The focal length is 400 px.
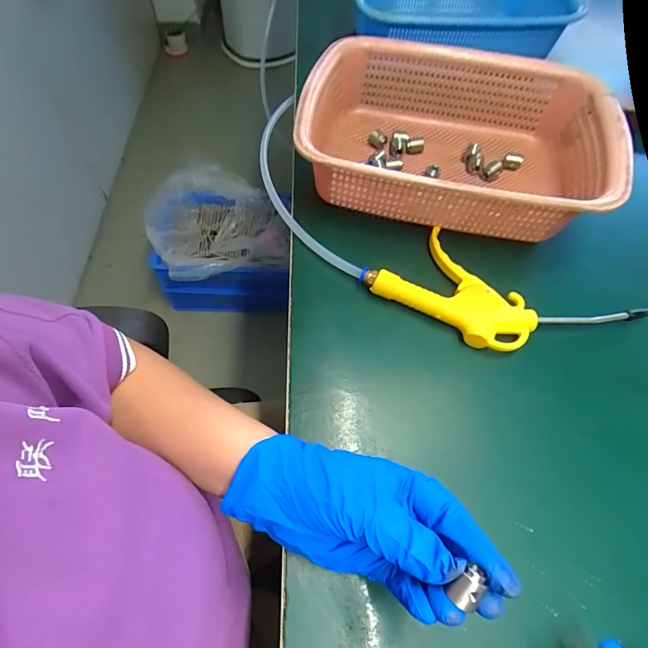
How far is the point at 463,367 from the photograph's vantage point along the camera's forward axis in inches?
13.51

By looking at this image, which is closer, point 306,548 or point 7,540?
point 7,540

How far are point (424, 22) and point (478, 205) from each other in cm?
26.4

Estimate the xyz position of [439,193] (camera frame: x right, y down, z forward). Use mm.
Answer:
(98, -112, 360)

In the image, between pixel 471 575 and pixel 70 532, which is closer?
pixel 70 532

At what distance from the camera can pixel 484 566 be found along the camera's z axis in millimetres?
192

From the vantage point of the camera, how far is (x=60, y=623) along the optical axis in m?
0.146

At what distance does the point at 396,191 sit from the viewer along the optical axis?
369 mm

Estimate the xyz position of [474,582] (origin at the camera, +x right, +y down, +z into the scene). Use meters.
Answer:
(0.070, 0.122, 0.187)

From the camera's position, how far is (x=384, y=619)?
240 millimetres

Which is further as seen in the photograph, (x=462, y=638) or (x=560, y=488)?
(x=560, y=488)

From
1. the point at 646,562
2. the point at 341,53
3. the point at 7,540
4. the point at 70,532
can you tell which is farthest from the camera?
the point at 341,53

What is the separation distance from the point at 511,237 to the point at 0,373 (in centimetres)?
41.2

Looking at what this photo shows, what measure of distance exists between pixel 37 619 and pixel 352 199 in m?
0.371

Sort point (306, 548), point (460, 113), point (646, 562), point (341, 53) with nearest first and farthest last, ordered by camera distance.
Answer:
1. point (306, 548)
2. point (646, 562)
3. point (341, 53)
4. point (460, 113)

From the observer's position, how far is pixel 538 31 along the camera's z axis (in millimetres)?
521

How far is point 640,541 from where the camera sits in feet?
0.915

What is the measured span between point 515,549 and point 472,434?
0.079 metres

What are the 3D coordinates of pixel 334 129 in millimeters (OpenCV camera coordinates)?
(8, -209, 444)

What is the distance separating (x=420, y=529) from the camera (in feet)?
0.687

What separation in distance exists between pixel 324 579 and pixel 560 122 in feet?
1.644

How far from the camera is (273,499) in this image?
0.231m

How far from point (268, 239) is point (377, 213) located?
2.520 feet
